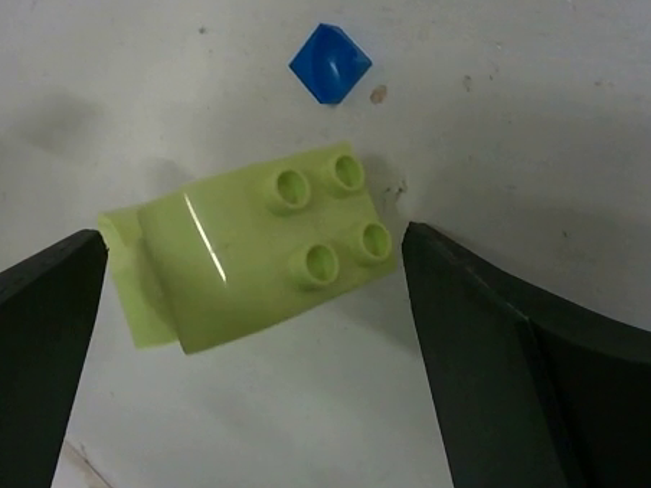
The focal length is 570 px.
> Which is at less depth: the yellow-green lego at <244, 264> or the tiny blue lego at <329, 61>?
That's the yellow-green lego.
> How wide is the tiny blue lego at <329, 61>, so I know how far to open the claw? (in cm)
Roughly 1.8 cm.
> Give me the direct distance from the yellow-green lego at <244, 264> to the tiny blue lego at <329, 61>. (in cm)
It comes to 6.8 cm.
